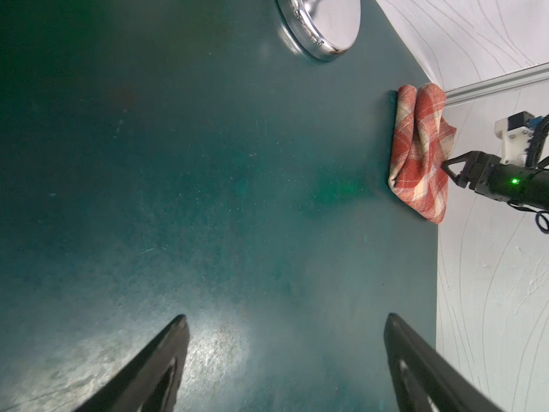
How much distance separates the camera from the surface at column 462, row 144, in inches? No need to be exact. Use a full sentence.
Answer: The surface at column 462, row 144 appears at a camera distance of 23 inches.
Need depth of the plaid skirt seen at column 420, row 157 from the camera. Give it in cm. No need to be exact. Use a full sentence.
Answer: In camera coordinates, the plaid skirt seen at column 420, row 157 has a depth of 39 centimeters.
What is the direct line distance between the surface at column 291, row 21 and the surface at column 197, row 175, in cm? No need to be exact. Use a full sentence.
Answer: The distance separating the surface at column 291, row 21 and the surface at column 197, row 175 is roughly 19 centimeters.
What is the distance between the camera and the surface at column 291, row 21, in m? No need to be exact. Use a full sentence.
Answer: The camera sees the surface at column 291, row 21 at a depth of 0.24 meters.
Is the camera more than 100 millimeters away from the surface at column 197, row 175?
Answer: yes
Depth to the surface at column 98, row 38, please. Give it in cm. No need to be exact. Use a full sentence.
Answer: The surface at column 98, row 38 lies at roughly 15 centimeters from the camera.
